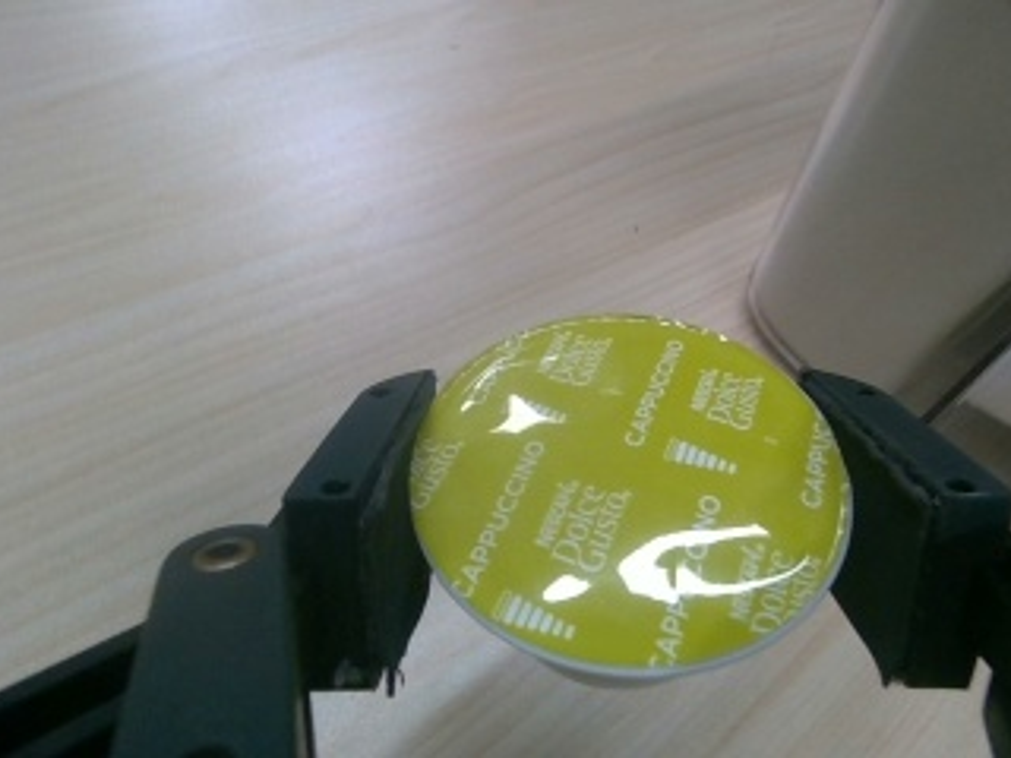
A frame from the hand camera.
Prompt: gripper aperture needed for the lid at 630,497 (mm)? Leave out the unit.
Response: 49

